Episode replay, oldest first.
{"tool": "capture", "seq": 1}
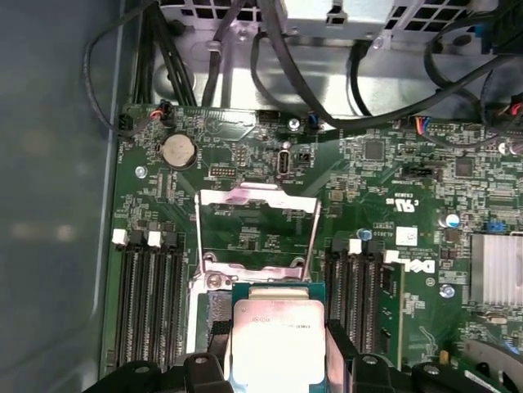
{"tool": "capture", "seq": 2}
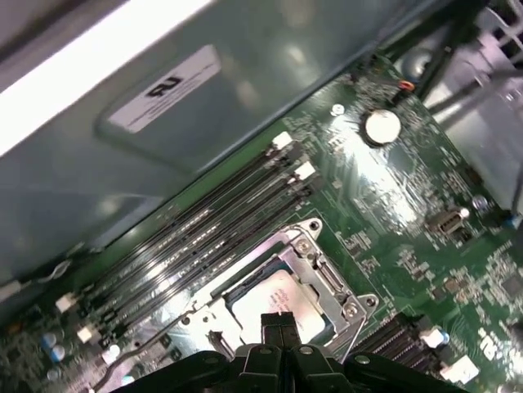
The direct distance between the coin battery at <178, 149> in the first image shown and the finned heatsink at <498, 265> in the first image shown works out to 20 cm.
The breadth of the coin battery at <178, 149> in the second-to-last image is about 2 cm.
